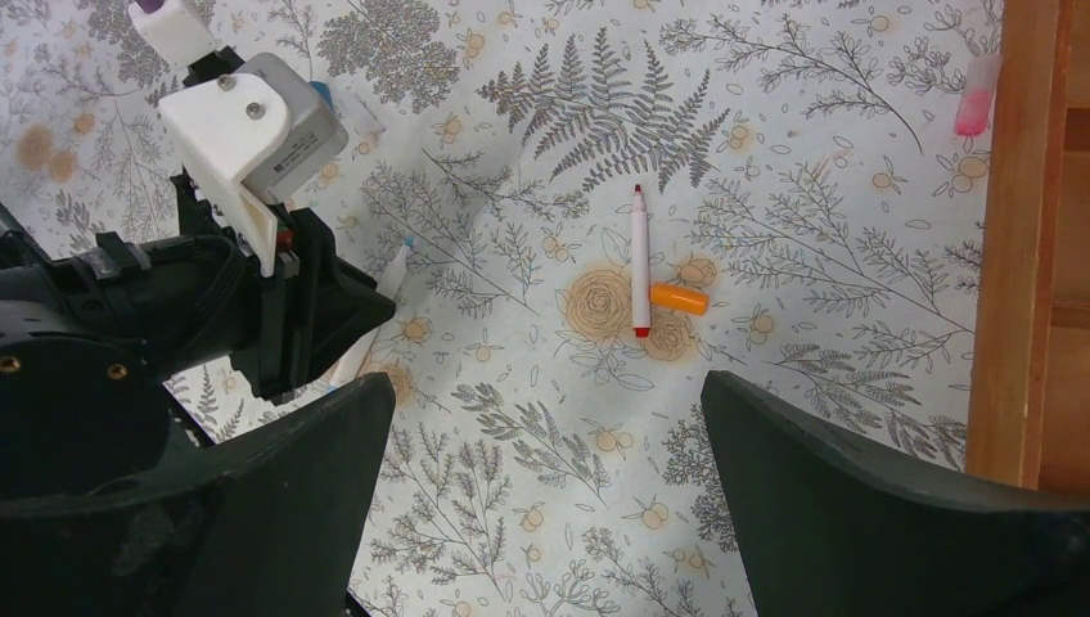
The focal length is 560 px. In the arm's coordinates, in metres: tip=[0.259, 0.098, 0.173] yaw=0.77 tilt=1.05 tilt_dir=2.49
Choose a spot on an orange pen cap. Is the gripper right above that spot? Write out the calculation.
Orange pen cap: pixel (679, 298)
Spot straight below the gripper: (629, 392)
Error right in the picture ≈ 0.030 m
Error up in the picture ≈ 0.051 m
Picture right, in the arm's axes = (cos(yaw), sin(yaw)) = (cos(0.77), sin(0.77)) = (0.718, 0.696)
Picture up, in the arm's axes = (-sin(yaw), cos(yaw)) = (-0.696, 0.718)
Move = error right × picture right + error up × picture up = 0.030 × (0.718, 0.696) + 0.051 × (-0.696, 0.718) = (-0.014, 0.057) m
Goal = tip + move = (0.259, 0.098) + (-0.014, 0.057) = (0.245, 0.155) m
Length of the move = √((-0.014)² + 0.057²) = 0.059 m
Lined up (within 0.02 m)? 0.059 ≥ 0.02, so no
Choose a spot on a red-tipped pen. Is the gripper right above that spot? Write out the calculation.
Red-tipped pen: pixel (639, 264)
Spot straight below the gripper: (629, 392)
Error right in the picture ≈ 0.010 m
Error up in the picture ≈ 0.072 m
Picture right, in the arm's axes = (cos(yaw), sin(yaw)) = (cos(0.77), sin(0.77)) = (0.718, 0.696)
Picture up, in the arm's axes = (-sin(yaw), cos(yaw)) = (-0.696, 0.718)
Move = error right × picture right + error up × picture up = 0.010 × (0.718, 0.696) + 0.072 × (-0.696, 0.718) = (-0.043, 0.059) m
Goal = tip + move = (0.259, 0.098) + (-0.043, 0.059) = (0.216, 0.157) m
Length of the move = √((-0.043)² + 0.059²) = 0.073 m
Lined up (within 0.02 m)? 0.073 ≥ 0.02, so no
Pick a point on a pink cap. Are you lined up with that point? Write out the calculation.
Pink cap: pixel (973, 109)
Spot straight below the gripper: (629, 392)
Error right in the picture ≈ 0.180 m
Error up in the picture ≈ 0.140 m
Picture right, in the arm's axes = (cos(yaw), sin(yaw)) = (cos(0.77), sin(0.77)) = (0.718, 0.696)
Picture up, in the arm's axes = (-sin(yaw), cos(yaw)) = (-0.696, 0.718)
Move = error right × picture right + error up × picture up = 0.180 × (0.718, 0.696) + 0.140 × (-0.696, 0.718) = (0.032, 0.226) m
Goal = tip + move = (0.259, 0.098) + (0.032, 0.226) = (0.291, 0.324) m
Length of the move = √(0.032² + 0.226²) = 0.228 m
Lined up (within 0.02 m)? 0.228 ≥ 0.02, so no
